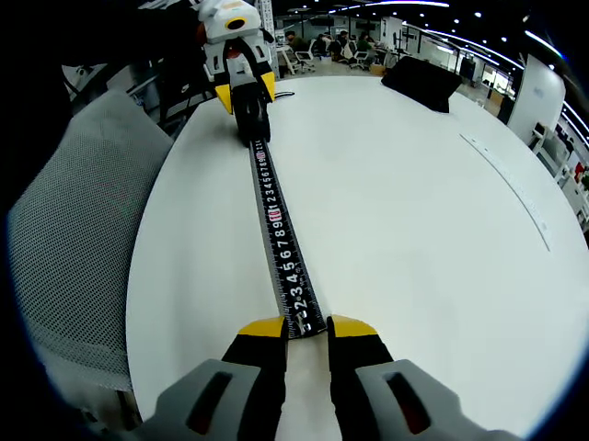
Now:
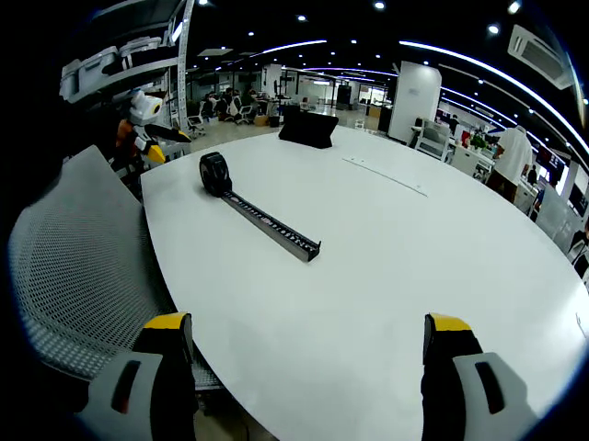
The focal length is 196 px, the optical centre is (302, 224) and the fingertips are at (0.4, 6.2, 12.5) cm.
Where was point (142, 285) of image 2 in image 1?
[119, 244]
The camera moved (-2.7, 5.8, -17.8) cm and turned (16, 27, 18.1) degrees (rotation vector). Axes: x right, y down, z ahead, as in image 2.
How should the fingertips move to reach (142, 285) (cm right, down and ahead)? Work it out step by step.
Match in image 1: (119, 244)
Lens distortion: too large to triangulate
Depth by eye ≈ 20.3 cm
Right of the camera ≈ -23.3 cm
Down from the camera ≈ 8.9 cm
From the fingertips = (right, down, depth) - fingertips = (-23.3, 8.9, 20.3) - (0.4, 6.2, 12.5) = (-23.7, 2.7, 7.8) cm
Between the fingers? no
